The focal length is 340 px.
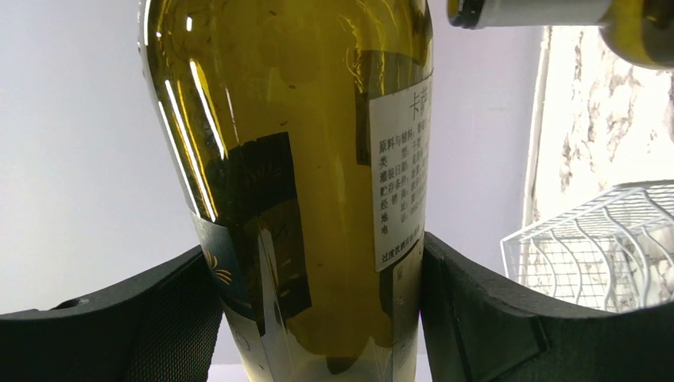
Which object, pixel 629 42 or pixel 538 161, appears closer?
pixel 629 42

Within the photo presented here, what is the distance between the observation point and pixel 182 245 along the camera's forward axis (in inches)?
26.37

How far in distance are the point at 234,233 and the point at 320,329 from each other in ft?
0.114

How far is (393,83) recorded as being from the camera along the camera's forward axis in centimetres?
7.0

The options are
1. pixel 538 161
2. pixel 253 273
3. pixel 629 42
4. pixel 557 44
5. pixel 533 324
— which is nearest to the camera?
pixel 533 324

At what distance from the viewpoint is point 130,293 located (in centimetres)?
8.1

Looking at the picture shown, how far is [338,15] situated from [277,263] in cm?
5.4

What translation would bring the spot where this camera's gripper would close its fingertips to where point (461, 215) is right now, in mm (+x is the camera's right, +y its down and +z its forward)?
(247, 21, 530)

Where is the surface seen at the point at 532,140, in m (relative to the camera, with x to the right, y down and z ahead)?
(0.353, -0.101, 0.629)

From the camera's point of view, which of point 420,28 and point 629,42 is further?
point 629,42

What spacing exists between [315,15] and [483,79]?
2.095 feet

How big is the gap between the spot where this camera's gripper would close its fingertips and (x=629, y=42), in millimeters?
177

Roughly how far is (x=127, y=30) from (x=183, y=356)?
2.105 feet

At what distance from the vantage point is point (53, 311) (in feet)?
0.224

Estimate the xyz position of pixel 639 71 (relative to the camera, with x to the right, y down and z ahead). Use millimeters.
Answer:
(349, -144, 397)

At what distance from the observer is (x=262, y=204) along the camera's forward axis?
2.92 inches

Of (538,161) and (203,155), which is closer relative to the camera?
(203,155)

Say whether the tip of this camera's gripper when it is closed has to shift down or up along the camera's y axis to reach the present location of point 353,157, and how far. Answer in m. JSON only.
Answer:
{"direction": "up", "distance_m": 0.027}

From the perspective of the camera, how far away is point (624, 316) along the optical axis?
0.043m

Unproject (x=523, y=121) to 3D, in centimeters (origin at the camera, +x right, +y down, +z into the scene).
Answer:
(33.9, -13.6, 63.3)

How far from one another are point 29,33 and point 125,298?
0.733 metres

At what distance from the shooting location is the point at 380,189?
78 mm

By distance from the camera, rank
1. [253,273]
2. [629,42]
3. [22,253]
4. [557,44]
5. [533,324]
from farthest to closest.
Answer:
[22,253]
[557,44]
[629,42]
[253,273]
[533,324]

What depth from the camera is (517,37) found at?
1.962 feet

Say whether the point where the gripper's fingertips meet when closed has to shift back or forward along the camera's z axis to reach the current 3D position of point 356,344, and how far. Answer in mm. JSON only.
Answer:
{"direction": "back", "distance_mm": 56}

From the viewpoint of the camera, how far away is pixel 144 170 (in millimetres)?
631

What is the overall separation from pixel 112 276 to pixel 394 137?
2.601 ft
